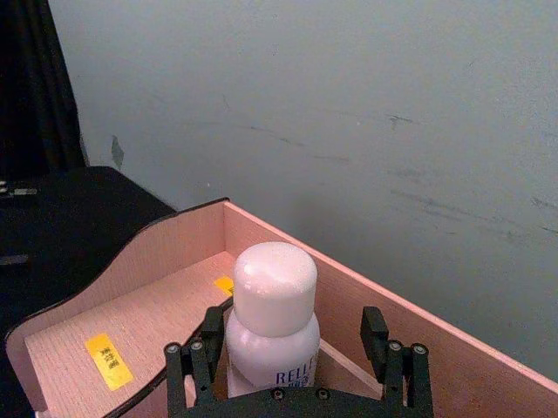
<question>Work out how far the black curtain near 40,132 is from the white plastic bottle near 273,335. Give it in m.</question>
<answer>0.929 m</answer>
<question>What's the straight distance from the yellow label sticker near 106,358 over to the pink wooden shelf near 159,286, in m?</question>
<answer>0.076 m</answer>
